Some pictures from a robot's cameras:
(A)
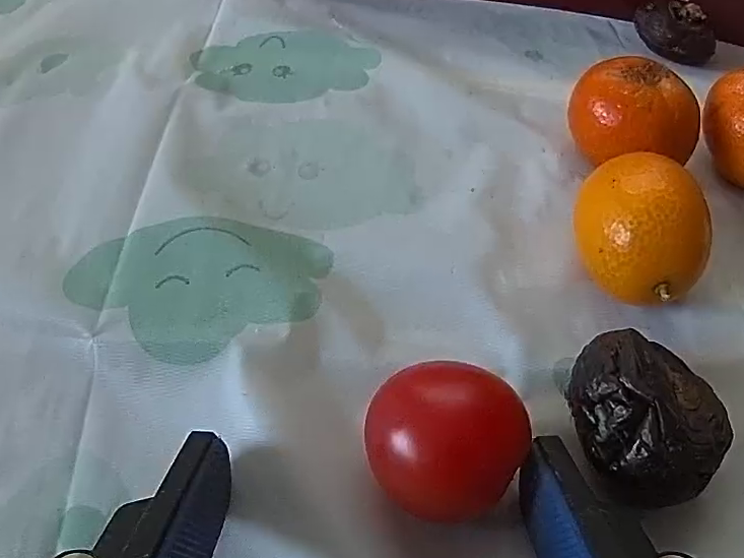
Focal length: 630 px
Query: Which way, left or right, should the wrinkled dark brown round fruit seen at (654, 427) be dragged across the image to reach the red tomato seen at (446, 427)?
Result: left
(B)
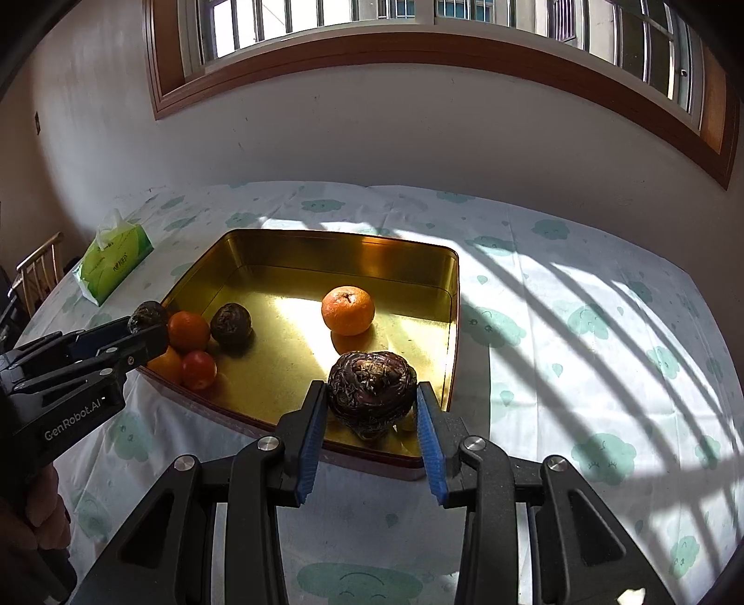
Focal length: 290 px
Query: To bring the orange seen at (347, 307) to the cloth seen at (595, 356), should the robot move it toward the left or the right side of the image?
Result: right
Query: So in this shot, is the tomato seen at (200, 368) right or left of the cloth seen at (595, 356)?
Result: left
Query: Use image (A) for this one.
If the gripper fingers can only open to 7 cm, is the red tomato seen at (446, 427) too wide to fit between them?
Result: nope
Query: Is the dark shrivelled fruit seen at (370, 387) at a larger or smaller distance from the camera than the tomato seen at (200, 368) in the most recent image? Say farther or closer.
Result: closer
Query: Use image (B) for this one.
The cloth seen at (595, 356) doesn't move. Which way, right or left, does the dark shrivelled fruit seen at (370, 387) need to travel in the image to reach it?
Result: right
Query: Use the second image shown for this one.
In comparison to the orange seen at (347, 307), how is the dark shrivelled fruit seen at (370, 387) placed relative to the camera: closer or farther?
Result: closer
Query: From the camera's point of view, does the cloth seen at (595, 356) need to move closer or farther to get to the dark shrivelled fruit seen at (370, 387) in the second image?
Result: closer
